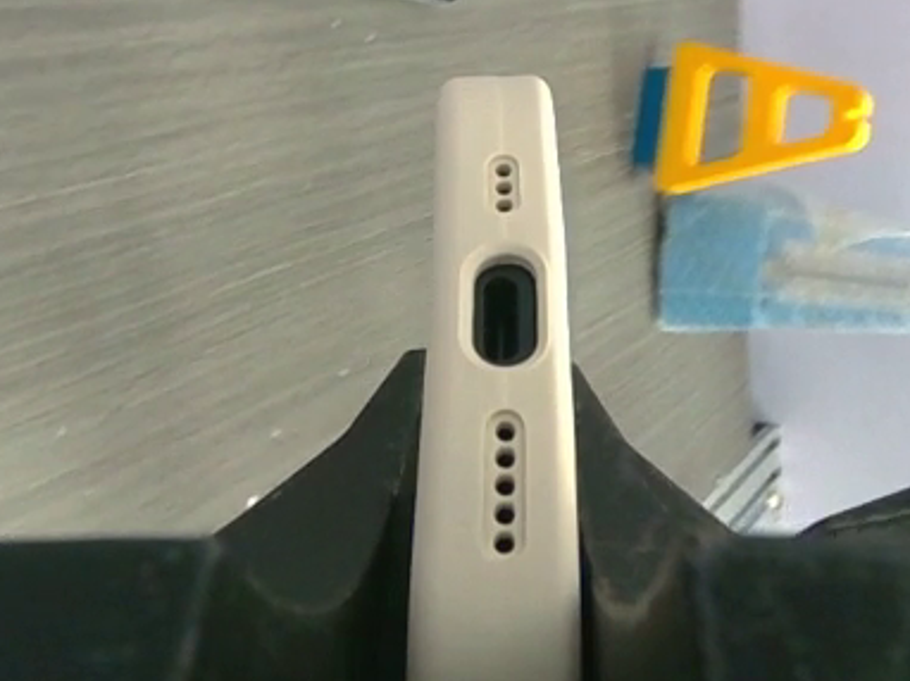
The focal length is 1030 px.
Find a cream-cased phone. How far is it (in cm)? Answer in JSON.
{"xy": [496, 596], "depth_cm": 7.8}
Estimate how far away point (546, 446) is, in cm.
8.8
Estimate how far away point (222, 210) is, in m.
0.400
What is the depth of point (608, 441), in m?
0.103
